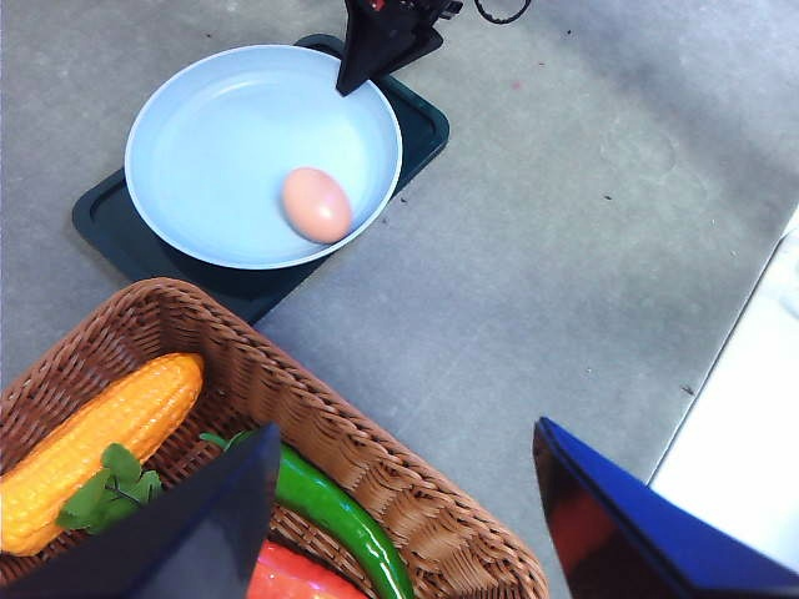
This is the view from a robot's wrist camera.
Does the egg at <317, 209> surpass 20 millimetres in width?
yes

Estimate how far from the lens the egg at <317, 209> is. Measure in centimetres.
About 40.5 centimetres.

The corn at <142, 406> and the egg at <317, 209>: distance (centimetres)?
About 17.3 centimetres.

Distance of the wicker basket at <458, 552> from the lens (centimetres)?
Looks like 30.9 centimetres.

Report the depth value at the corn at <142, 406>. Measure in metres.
Estimated at 0.317 metres.

